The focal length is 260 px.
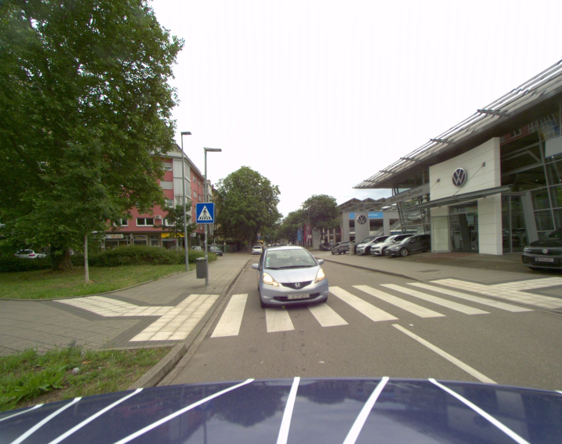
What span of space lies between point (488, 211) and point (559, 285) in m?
7.38

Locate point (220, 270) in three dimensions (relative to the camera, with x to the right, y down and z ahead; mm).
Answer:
(-3883, 3204, 17056)

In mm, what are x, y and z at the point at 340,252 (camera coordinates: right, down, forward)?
(7161, 3685, 30806)

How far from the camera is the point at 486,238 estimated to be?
13.7 m

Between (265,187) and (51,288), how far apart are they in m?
42.4

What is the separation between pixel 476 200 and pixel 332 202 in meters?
35.4

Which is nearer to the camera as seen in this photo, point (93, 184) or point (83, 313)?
point (83, 313)

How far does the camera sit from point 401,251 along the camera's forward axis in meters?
18.7

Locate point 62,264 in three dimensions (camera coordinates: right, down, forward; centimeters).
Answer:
(-1306, 265, 1653)

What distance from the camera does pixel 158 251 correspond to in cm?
2170

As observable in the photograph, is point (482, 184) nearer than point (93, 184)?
No

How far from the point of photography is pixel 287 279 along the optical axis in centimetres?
611

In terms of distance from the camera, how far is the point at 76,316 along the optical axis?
21.3 ft

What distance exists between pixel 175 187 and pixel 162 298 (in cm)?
3704

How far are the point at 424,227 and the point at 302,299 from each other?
20826mm

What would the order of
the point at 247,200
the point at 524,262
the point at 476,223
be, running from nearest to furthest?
the point at 524,262
the point at 476,223
the point at 247,200

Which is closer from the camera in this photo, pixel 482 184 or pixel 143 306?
pixel 143 306

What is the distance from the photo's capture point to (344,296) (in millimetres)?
7553

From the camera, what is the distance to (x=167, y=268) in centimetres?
1868

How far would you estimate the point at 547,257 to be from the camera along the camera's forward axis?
8076 mm

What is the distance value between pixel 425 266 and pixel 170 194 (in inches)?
1517

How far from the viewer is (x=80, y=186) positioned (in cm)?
1106

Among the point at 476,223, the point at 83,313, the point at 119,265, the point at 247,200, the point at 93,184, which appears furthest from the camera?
the point at 247,200
